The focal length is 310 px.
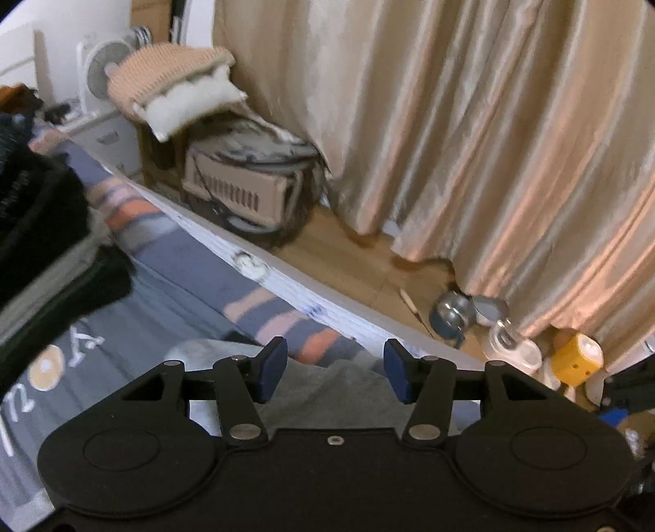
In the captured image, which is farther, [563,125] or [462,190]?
[462,190]

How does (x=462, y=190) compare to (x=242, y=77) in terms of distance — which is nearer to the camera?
(x=462, y=190)

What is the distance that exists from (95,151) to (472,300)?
1643 mm

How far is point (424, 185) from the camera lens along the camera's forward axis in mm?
815

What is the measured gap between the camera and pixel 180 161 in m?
1.032

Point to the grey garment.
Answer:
[327,397]

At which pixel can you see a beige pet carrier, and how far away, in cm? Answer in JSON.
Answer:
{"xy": [245, 192], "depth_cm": 93.4}

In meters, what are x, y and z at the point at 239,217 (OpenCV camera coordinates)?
(-0.326, -0.175, 1.000)

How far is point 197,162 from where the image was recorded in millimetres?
962

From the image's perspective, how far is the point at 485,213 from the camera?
72.7cm

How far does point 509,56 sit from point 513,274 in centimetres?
60.2

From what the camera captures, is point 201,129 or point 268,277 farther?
point 201,129

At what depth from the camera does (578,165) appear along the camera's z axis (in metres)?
0.523

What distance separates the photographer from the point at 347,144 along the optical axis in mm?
859

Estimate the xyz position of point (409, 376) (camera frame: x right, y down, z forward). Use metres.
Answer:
(0.025, 0.037, 0.098)

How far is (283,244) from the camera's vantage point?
1.125 m

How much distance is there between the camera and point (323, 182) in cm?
102.0

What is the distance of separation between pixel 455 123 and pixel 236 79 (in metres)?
0.812

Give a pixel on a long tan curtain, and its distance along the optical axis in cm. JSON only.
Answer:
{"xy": [470, 143], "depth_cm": 61.9}

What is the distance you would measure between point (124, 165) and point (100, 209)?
99.2 cm
